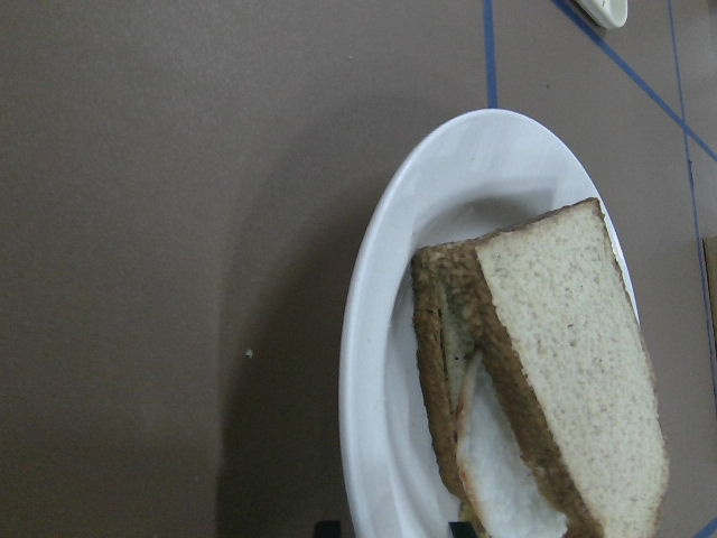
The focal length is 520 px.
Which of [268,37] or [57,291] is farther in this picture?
[268,37]

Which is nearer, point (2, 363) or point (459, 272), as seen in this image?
point (2, 363)

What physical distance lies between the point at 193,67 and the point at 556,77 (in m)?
0.268

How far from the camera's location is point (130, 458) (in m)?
0.132

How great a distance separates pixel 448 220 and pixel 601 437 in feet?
0.337

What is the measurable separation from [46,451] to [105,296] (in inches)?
1.51

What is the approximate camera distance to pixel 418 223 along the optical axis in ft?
0.610

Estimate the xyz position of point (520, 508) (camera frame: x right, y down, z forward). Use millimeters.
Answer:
(61, 89, 196)

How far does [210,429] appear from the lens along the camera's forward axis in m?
0.148

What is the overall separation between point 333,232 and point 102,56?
0.089 meters

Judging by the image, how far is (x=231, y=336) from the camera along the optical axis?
156mm

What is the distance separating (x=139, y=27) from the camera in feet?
0.486

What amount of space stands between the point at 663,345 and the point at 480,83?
0.297m

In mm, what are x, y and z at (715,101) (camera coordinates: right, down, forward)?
(480, -230, 698)

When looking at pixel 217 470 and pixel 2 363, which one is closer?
pixel 2 363

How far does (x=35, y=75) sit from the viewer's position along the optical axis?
0.420 ft

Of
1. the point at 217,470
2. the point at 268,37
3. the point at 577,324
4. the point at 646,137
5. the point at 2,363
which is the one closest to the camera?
the point at 2,363

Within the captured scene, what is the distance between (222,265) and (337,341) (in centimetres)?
5.1

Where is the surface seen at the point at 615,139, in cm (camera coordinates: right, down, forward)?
(20.2, -10.4, 40.9)

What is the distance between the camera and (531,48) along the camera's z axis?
1.061 feet

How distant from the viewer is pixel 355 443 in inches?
5.48

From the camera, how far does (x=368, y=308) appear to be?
0.494 ft

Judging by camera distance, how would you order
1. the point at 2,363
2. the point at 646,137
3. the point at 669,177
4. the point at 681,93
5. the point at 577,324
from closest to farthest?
the point at 2,363 → the point at 577,324 → the point at 646,137 → the point at 669,177 → the point at 681,93
